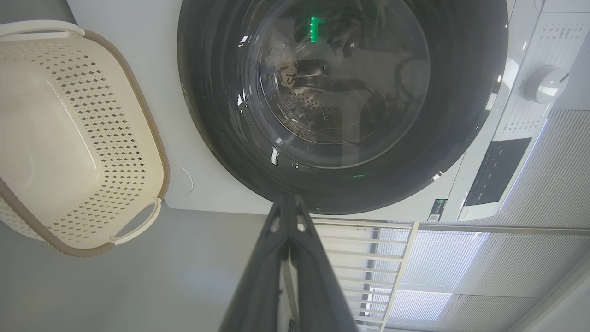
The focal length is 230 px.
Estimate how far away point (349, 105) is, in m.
0.409
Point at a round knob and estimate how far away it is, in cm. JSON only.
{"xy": [545, 85], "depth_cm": 30.6}
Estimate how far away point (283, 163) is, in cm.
44.9
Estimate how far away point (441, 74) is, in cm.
31.6
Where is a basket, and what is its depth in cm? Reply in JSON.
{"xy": [85, 175], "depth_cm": 42.0}
